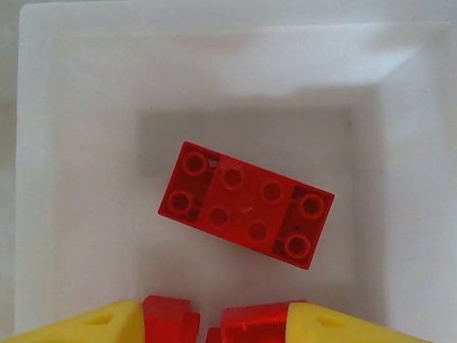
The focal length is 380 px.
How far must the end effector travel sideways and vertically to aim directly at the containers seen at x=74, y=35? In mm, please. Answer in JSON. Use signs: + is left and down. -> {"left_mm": 37, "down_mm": -63}
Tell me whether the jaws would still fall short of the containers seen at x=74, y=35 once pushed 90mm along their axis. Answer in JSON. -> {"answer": false}
